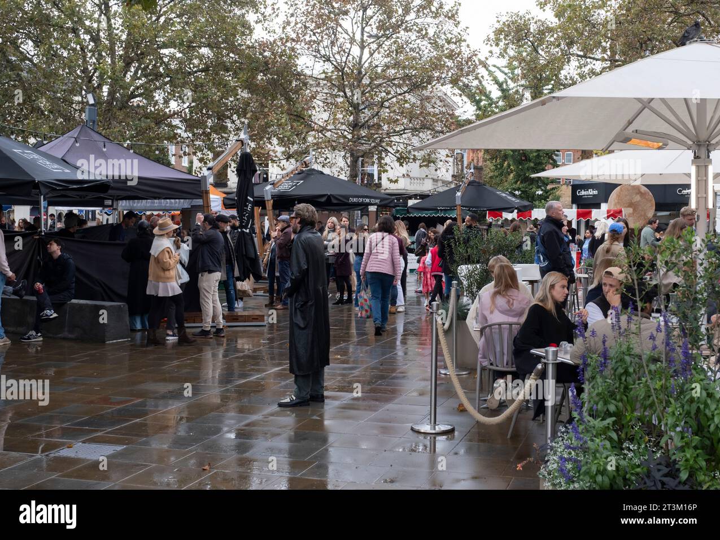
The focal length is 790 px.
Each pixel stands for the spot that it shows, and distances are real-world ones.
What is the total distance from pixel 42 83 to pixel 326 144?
31.6 feet

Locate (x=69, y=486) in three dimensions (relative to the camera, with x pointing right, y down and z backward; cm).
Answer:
(-188, 140, -514)

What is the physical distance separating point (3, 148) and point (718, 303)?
9.68 m

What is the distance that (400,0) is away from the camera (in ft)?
91.7

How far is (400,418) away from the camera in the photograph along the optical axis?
277 inches

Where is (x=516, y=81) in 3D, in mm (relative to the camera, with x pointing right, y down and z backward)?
(5913, -7119, -29984)

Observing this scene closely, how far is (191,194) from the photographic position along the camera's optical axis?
558 inches

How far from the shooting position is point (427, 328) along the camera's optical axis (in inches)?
522

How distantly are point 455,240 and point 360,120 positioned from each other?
18286 mm

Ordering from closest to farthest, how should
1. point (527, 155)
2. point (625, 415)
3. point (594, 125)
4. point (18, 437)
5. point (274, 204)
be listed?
point (625, 415), point (18, 437), point (594, 125), point (274, 204), point (527, 155)

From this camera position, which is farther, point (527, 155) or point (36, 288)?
point (527, 155)

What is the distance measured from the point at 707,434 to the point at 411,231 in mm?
43303

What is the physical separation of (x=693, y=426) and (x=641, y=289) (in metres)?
1.03

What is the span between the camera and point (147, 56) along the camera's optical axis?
27435 millimetres

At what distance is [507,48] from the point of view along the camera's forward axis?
90.2 feet

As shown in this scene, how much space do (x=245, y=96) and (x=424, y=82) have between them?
6.99 m

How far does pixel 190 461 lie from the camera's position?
5.68m

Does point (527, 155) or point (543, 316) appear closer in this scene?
point (543, 316)

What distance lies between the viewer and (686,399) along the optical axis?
380cm

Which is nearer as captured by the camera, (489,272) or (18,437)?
(18,437)

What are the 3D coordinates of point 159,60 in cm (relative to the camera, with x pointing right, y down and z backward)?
(-702, -733, -2776)

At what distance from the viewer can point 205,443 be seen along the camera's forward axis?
20.3ft

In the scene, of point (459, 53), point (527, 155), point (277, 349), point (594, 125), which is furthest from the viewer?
point (527, 155)
